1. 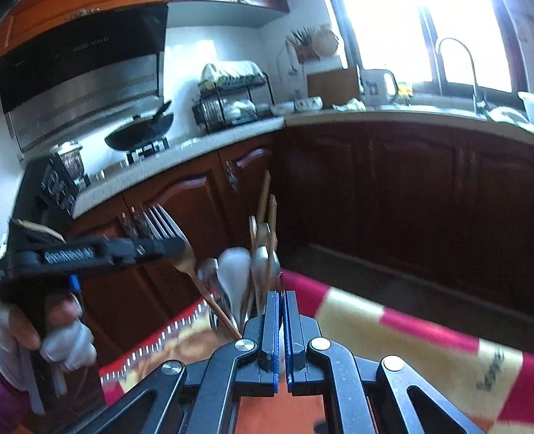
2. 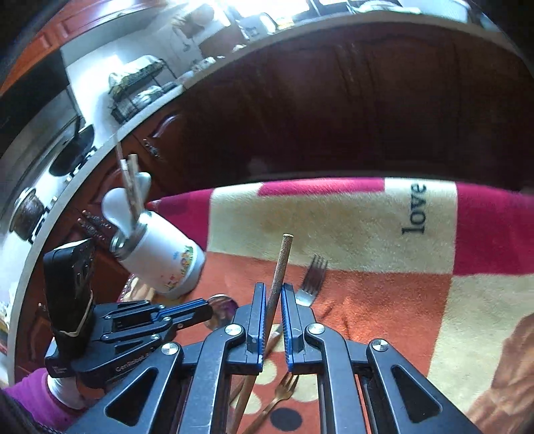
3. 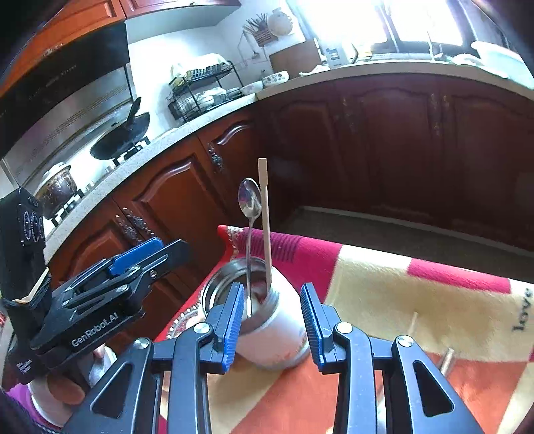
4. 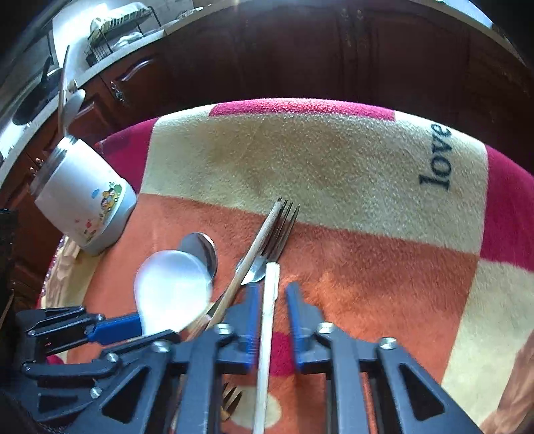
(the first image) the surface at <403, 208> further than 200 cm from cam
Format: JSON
{"value": false}
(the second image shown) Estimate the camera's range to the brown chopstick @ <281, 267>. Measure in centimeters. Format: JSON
{"value_cm": 12.0}
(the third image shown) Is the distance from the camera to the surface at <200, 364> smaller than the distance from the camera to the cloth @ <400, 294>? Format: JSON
{"value": true}
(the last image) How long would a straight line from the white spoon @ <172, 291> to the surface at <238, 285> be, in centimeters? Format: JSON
{"value_cm": 5.1}
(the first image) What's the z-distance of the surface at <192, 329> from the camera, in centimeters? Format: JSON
{"value_cm": 41.1}
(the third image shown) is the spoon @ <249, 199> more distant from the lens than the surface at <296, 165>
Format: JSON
{"value": false}
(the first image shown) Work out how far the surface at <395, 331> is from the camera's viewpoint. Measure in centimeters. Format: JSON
{"value_cm": 25.6}
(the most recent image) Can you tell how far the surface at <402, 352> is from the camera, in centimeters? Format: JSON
{"value_cm": 6.0}
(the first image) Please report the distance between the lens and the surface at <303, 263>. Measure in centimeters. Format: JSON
{"value_cm": 127.1}
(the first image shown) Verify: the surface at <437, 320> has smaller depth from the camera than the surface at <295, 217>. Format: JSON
{"value": true}
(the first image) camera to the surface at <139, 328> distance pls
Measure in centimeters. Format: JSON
{"value_cm": 74.5}
